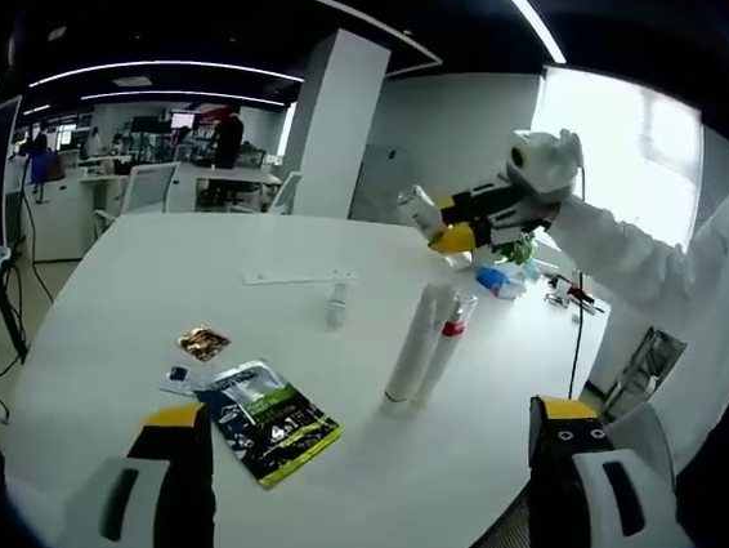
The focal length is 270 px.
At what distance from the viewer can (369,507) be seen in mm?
192

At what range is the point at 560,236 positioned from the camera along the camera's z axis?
259mm

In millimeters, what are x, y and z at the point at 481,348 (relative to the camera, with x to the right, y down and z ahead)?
(240, 154, 510)

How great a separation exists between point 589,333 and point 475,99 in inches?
111.88

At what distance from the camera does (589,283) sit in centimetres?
119.0

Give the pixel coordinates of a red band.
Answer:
(451, 330)

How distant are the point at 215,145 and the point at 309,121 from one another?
143.5 cm

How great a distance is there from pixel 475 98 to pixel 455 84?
0.424m

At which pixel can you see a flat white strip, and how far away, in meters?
(299, 277), 0.619 meters

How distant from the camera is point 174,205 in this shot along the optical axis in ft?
5.910

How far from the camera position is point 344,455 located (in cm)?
24.7

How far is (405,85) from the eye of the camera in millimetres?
3314

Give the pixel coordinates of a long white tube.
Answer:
(411, 346)

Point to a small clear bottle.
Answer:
[338,307]

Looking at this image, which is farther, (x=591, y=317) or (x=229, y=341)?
(x=591, y=317)

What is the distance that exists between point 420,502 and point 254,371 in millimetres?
260

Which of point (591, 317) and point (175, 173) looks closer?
point (591, 317)

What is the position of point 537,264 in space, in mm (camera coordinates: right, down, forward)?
(1046, -58, 1407)

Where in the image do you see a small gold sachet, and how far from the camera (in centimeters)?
[202, 343], 34.3 centimeters

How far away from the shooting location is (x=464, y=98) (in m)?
2.574

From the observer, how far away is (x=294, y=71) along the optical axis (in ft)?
12.595

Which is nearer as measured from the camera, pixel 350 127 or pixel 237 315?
pixel 237 315
